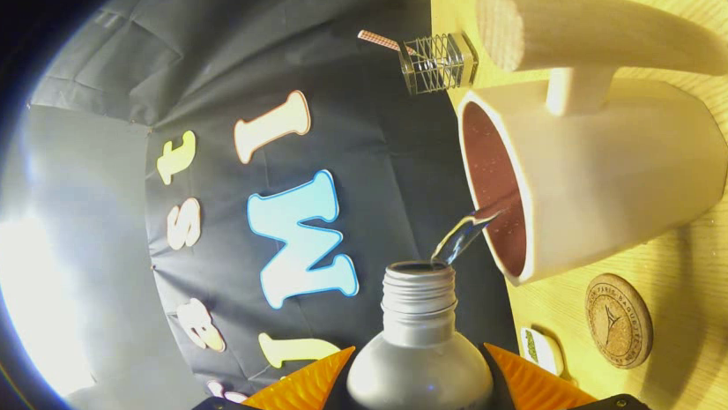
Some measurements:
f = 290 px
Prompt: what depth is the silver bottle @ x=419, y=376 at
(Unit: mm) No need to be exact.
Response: The camera sees the silver bottle @ x=419, y=376 at a depth of 83 mm.

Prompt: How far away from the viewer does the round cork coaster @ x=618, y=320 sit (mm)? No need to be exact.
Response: Along the camera's viewing axis, the round cork coaster @ x=618, y=320 is 122 mm out.

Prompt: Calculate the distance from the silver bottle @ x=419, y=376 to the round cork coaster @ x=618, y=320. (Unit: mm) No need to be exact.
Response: The distance separating the silver bottle @ x=419, y=376 and the round cork coaster @ x=618, y=320 is roughly 157 mm.

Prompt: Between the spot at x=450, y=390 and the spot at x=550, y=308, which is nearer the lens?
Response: The nearer to the camera, of the spot at x=550, y=308 and the spot at x=450, y=390, is the spot at x=450, y=390.

